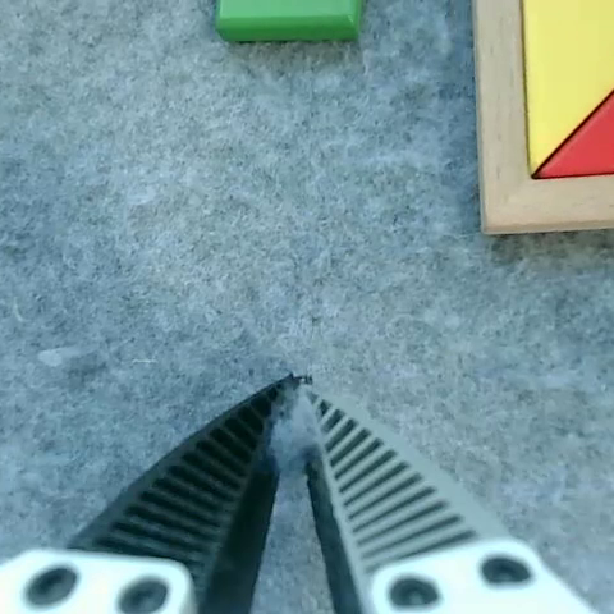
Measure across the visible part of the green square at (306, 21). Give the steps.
Physical size ≈ 3.5 cm
Edges: (216, 21), (358, 21)
Size in pixels = 358 - 216 = 142 px
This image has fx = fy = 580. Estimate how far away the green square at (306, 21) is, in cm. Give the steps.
Depth = focal length · physical size / size in pixels = 580 · 3.5 / 142 = 14.3 cm
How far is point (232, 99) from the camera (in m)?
0.149
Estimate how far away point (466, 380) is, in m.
0.131
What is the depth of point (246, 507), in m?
0.095
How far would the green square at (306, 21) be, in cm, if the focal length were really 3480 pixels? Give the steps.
Depth = focal length · physical size / size in pixels = 3480 · 3.5 / 142 = 85.8 cm
